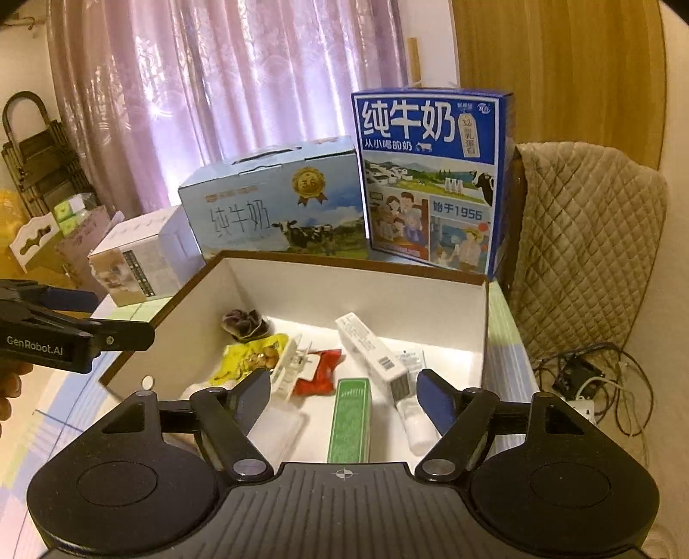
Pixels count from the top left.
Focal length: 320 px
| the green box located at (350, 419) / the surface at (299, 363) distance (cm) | 10.8 |
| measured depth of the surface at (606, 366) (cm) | 61.7 |
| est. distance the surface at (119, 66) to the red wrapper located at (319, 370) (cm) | 173.3 |
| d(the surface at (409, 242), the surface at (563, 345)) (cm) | 48.2 |
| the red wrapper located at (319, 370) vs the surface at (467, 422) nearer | surface at (467, 422) |
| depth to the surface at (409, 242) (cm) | 52.0 |
